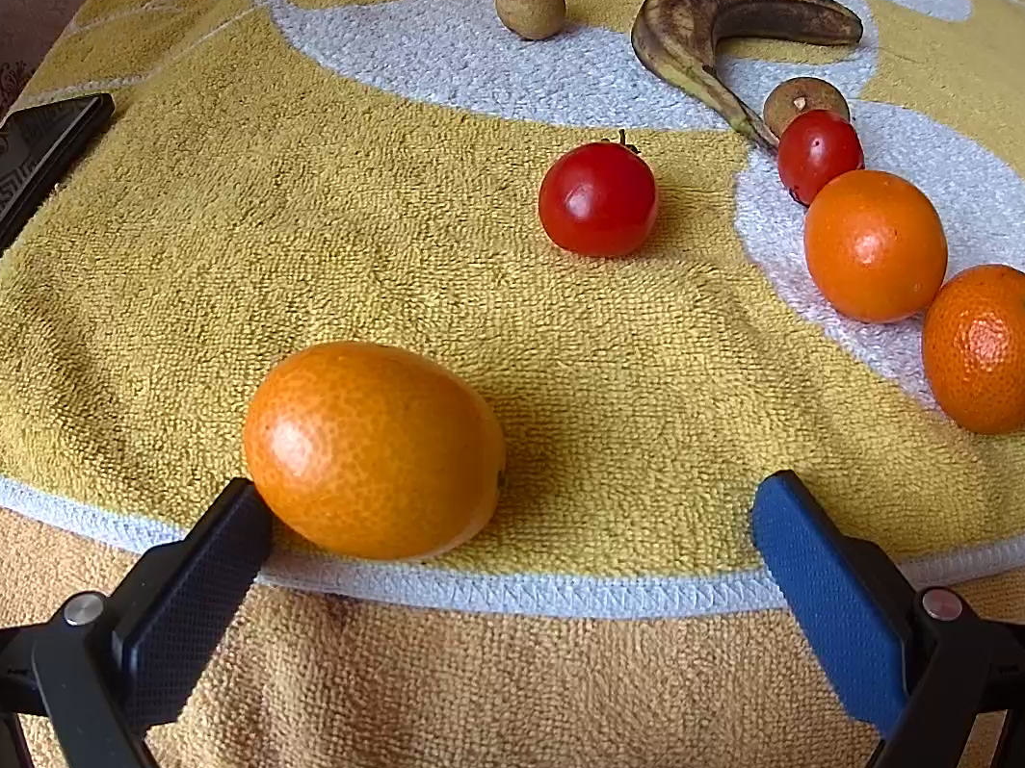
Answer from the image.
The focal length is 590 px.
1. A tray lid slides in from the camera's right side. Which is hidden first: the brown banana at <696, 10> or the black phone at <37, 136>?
the brown banana
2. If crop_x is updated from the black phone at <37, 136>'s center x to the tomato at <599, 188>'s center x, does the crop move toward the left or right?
right
